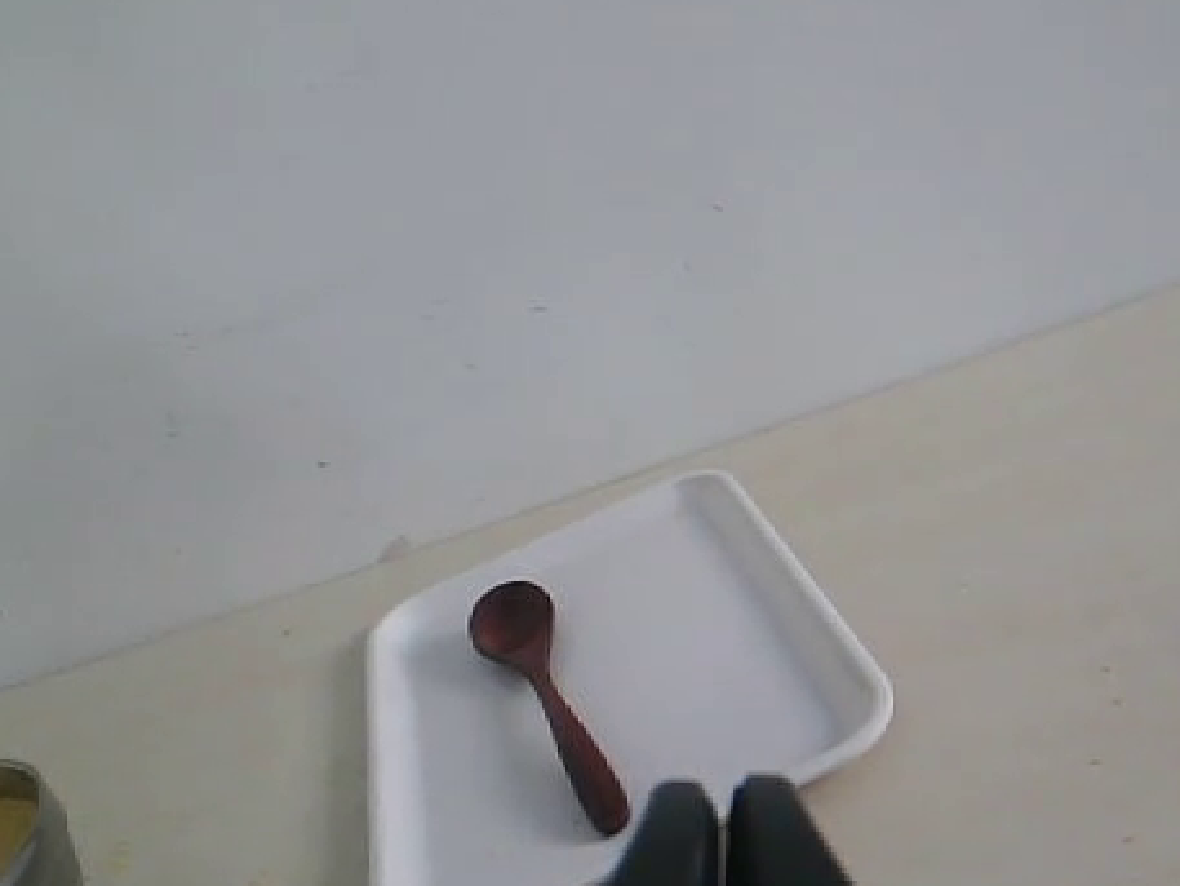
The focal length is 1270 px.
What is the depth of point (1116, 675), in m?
0.430
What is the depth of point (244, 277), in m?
0.628
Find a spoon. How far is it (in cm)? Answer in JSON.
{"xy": [512, 621], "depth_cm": 57.2}
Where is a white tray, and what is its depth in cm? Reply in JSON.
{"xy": [708, 662], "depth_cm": 51.6}
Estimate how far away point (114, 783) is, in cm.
59.9
